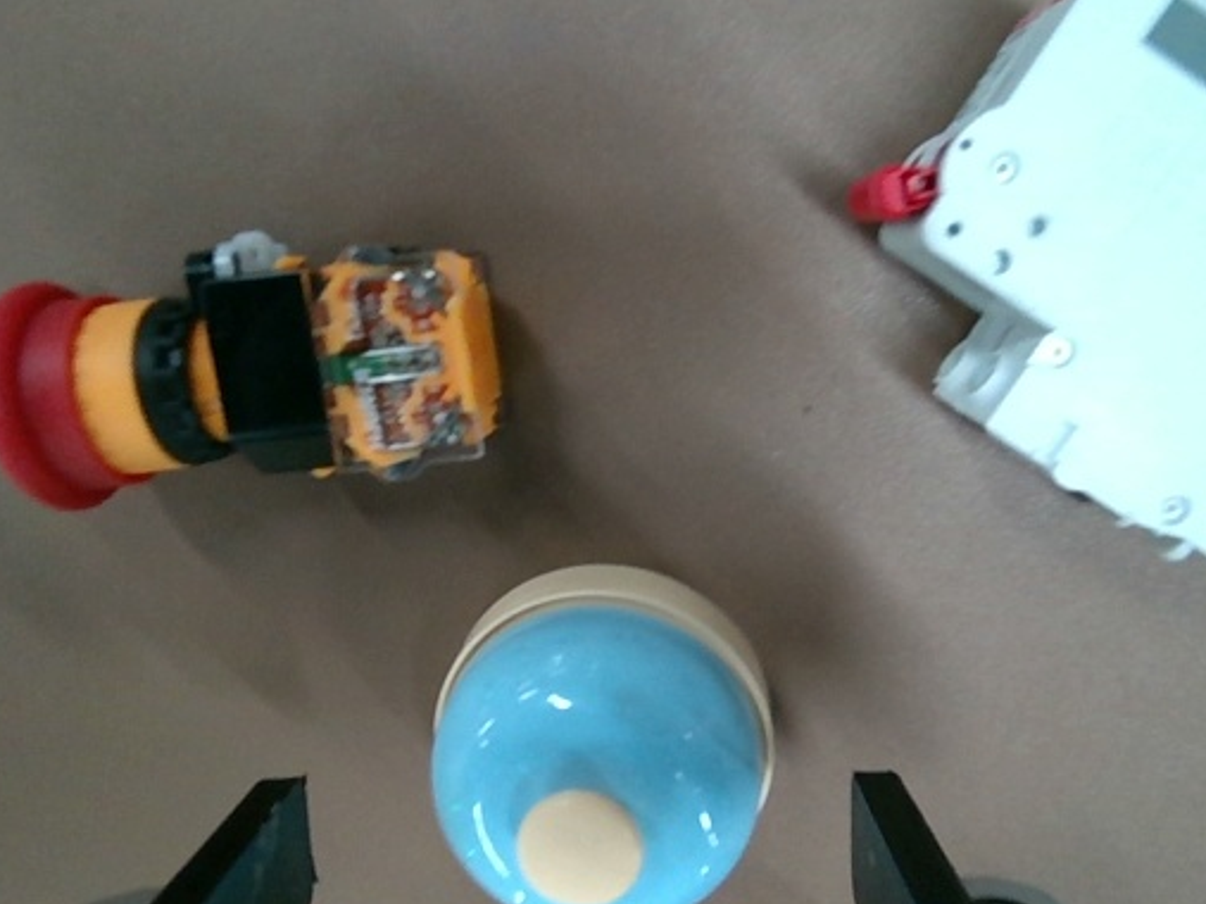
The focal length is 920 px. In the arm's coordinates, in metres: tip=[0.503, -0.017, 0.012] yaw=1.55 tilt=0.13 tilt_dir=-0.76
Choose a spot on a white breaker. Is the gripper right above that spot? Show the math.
White breaker: pixel (1161, 215)
Where the gripper would land: (579, 790)
Offset right in the picture ≈ 0.083 m
Offset up in the picture ≈ 0.098 m
Picture right, in the arm's axes = (cos(yaw), sin(yaw)) = (cos(1.55), sin(1.55)) = (0.021, 1.000)
Picture up, in the arm's axes = (-sin(yaw), cos(yaw)) = (-1.000, 0.021)
Move = offset right × picture right + offset up × picture up = 0.083 × (0.021, 1.000) + 0.098 × (-1.000, 0.021) = (-0.096, 0.085) m
Target = tip + move = (0.503, -0.017) + (-0.096, 0.085) = (0.407, 0.068) m
Distance to move = √((-0.096)² + 0.085²) = 0.128 m
Lined up (within 0.02 m)? 0.128 ≥ 0.02, so no
